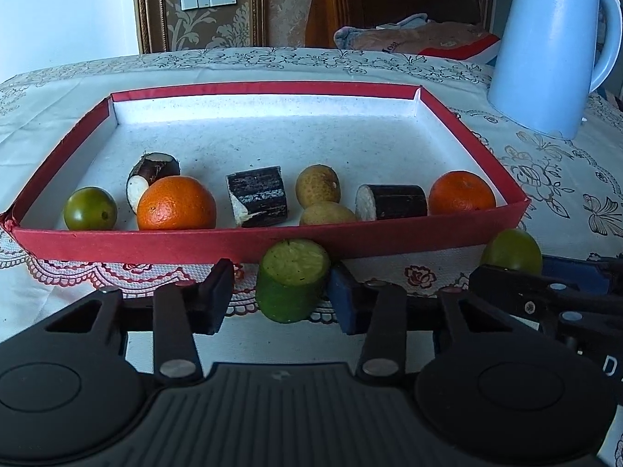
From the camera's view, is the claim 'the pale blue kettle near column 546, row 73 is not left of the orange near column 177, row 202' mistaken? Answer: no
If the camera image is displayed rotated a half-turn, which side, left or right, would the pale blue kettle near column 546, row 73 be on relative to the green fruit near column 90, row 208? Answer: left
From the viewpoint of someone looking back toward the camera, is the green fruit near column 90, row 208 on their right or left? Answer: right
